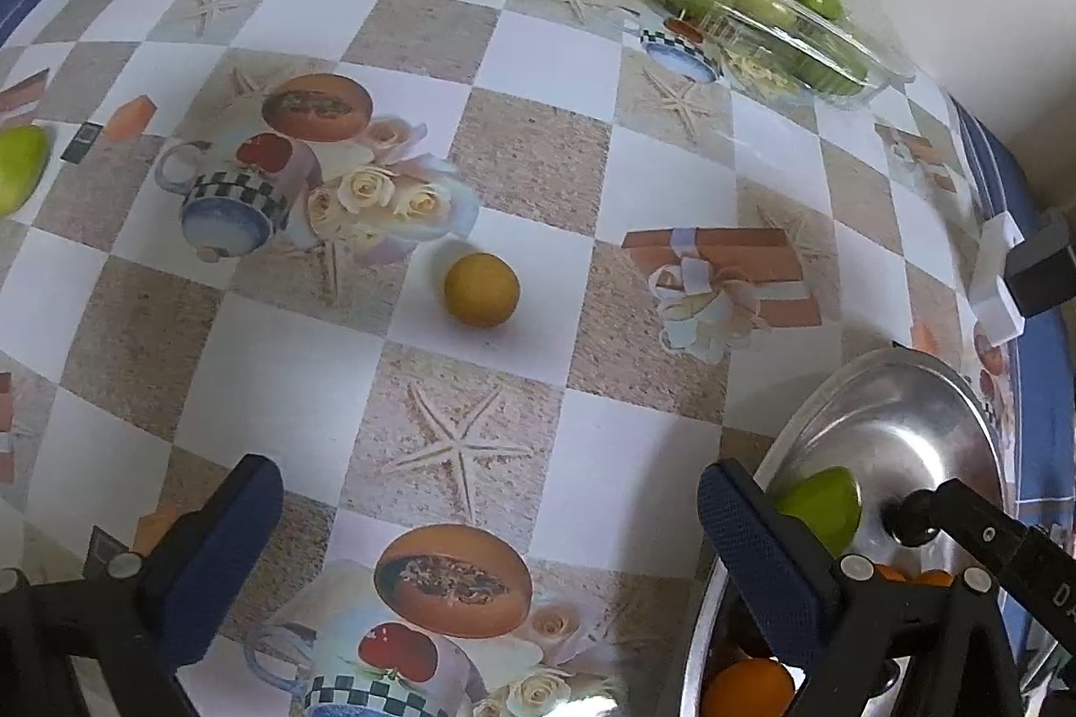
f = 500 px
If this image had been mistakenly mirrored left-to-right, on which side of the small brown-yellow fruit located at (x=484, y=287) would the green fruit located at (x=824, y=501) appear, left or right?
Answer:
left
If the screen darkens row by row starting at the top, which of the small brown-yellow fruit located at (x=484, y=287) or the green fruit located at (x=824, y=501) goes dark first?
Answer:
the small brown-yellow fruit
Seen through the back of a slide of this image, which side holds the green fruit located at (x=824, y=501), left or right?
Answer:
left
